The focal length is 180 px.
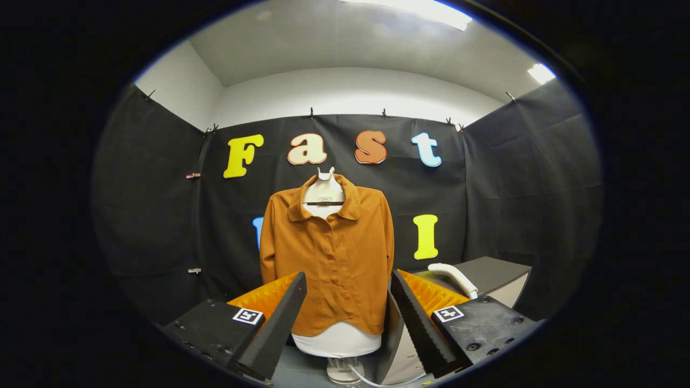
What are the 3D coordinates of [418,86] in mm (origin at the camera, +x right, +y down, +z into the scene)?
(655, -1233, 1211)

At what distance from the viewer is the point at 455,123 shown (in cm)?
116.8

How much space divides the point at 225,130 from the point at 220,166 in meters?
0.35

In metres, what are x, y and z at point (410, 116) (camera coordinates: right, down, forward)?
(0.474, -0.750, 1.146)

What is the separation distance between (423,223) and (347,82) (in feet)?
4.62

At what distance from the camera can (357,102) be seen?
3.724 ft

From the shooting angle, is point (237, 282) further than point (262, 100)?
No

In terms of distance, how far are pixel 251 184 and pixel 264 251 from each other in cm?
63.2

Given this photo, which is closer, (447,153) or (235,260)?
(235,260)

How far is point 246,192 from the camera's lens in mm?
934

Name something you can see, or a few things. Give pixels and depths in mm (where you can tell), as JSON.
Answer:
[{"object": "rust-orange button shirt", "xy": [328, 253], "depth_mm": 504}, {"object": "mannequin torso", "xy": [337, 339]}]

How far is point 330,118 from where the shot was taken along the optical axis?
1060 mm

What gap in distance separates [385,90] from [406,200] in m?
1.07

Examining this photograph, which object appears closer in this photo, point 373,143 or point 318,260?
point 318,260

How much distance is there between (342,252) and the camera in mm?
510

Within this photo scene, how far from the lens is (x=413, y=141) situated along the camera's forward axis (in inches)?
42.42

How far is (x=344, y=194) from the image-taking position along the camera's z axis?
575 mm

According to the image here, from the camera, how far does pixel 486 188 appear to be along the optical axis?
93.8 centimetres
